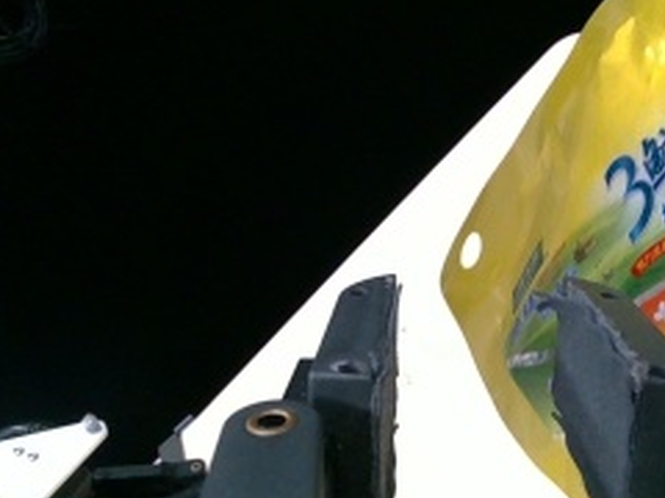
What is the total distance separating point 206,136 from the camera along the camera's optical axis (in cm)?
100.8

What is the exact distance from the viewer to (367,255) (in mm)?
519

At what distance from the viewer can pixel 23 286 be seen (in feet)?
3.20

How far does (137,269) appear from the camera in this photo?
1.03m

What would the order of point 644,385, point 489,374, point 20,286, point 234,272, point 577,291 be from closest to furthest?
1. point 644,385
2. point 577,291
3. point 489,374
4. point 20,286
5. point 234,272

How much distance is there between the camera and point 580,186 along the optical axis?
0.15 metres

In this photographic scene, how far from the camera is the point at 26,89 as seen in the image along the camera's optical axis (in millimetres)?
894

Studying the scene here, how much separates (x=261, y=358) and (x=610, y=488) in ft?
1.50

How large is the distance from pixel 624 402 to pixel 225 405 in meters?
0.46

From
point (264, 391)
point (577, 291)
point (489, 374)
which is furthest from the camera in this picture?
point (264, 391)

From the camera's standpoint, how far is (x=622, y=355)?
2.92 inches

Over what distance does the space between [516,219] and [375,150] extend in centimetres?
101.9

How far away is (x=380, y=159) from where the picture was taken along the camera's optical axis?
1153 millimetres

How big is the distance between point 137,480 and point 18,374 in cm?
81.1

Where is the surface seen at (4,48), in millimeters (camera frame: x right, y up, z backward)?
(-424, 262, -870)

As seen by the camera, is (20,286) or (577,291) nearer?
(577,291)

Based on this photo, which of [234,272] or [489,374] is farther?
[234,272]

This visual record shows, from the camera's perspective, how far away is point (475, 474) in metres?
0.32

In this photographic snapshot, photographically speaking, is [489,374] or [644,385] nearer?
[644,385]

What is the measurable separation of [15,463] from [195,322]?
841mm

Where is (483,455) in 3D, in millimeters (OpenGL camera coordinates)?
(85, -116, -325)

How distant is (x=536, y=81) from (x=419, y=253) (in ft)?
0.65

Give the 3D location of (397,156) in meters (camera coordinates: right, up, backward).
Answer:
(0.129, 0.178, -1.168)
